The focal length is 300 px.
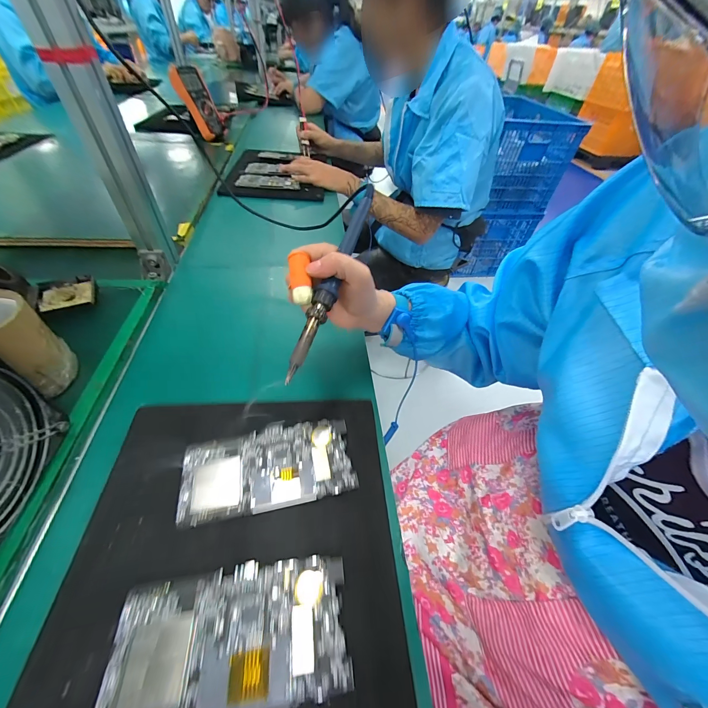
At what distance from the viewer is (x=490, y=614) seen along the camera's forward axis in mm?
294

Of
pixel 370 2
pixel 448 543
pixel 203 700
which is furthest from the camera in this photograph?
pixel 370 2

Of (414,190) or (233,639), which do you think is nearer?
(233,639)

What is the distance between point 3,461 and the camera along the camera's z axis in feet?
0.747

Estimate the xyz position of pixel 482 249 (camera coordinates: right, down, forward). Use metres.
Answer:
(0.710, -0.574, 1.661)

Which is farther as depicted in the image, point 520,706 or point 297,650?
point 520,706

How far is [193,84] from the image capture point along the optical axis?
883mm

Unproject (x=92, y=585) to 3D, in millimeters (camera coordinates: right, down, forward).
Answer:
(-193, 170, 222)

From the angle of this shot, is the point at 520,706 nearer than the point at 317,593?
No

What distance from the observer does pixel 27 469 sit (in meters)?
0.246

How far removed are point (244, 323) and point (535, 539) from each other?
0.502 m

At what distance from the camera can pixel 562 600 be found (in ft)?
0.847

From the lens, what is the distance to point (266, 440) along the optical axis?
0.989 feet

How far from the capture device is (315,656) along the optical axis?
20.0 cm

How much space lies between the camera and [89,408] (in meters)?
0.314

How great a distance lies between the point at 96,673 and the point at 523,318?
437 millimetres

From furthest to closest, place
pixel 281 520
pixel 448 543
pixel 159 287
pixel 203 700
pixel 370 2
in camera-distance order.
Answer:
1. pixel 370 2
2. pixel 159 287
3. pixel 448 543
4. pixel 281 520
5. pixel 203 700

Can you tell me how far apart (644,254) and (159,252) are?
1.874ft

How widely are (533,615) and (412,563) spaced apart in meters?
0.128

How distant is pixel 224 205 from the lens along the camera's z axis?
0.686 m

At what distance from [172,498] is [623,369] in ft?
1.222

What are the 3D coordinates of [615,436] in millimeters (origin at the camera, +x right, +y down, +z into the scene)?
(181, 57, 209)

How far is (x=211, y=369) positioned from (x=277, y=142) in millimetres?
1117
